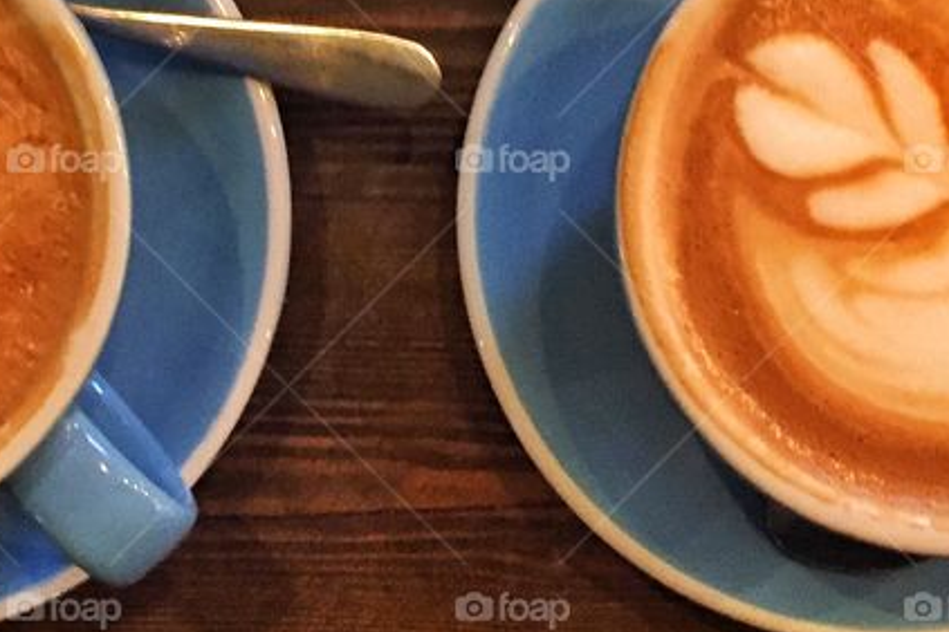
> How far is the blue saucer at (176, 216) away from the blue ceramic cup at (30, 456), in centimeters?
5.6 centimeters
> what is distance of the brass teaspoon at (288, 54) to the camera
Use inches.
15.3 inches
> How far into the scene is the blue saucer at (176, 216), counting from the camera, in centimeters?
39.3 centimeters
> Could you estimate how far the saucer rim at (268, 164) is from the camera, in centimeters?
39.1 centimeters
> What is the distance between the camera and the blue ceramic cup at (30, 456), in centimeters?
35.8 centimeters
